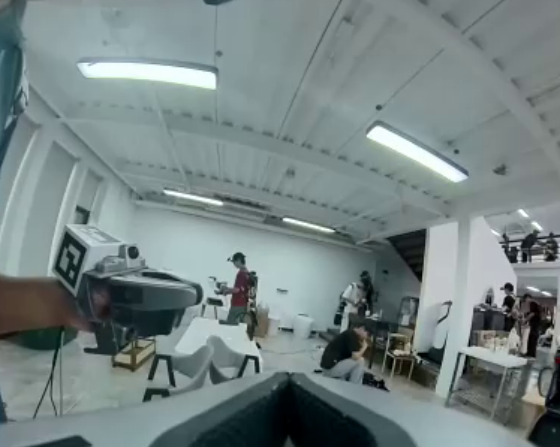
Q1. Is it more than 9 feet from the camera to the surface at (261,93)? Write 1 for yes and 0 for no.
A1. 0

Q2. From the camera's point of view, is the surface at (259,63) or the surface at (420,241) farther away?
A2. the surface at (420,241)

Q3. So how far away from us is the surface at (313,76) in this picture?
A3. 5.5 feet

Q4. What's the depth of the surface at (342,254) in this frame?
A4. 16.8 feet

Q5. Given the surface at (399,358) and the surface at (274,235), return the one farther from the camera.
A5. the surface at (274,235)

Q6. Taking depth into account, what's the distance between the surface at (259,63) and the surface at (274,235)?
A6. 12.5 feet

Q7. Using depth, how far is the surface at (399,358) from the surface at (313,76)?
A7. 12.2 feet

